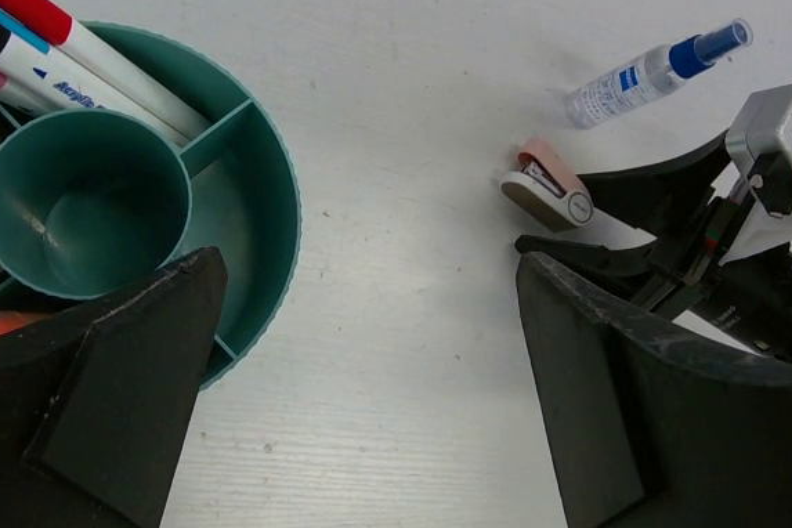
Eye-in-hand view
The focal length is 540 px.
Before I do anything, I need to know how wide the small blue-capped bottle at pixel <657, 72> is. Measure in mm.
30 millimetres
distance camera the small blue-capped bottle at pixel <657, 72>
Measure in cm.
34.1 centimetres
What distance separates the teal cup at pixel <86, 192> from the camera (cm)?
25.6 centimetres
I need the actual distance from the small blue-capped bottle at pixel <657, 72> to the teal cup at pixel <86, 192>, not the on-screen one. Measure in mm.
334 millimetres
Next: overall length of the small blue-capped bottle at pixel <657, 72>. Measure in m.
0.128 metres
